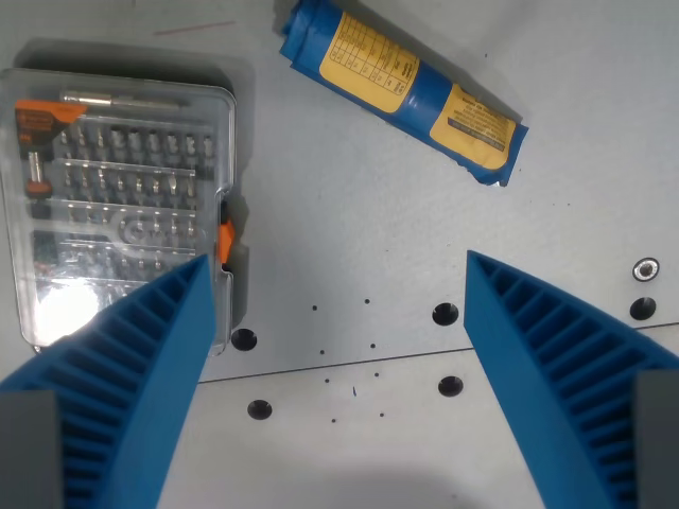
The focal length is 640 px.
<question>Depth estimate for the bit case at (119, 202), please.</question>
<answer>15.0 inches</answer>
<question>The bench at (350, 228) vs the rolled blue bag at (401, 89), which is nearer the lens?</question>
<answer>the rolled blue bag</answer>
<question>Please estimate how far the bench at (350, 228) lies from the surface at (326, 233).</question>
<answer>0.6 inches</answer>
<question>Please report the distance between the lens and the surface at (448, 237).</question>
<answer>16.3 inches</answer>
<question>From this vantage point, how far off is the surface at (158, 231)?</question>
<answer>15.3 inches</answer>
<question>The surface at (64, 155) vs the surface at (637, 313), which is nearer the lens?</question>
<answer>the surface at (64, 155)</answer>
